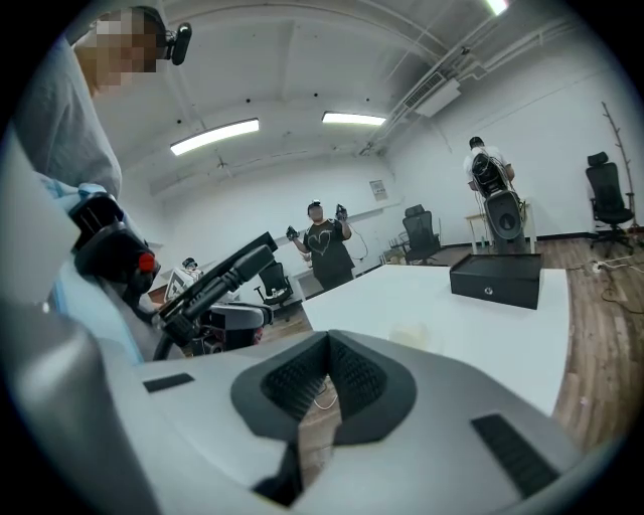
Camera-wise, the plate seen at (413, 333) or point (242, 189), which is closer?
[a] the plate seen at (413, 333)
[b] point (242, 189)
a
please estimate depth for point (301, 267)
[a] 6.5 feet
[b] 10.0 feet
b
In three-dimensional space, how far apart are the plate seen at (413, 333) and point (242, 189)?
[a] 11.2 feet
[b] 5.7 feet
a
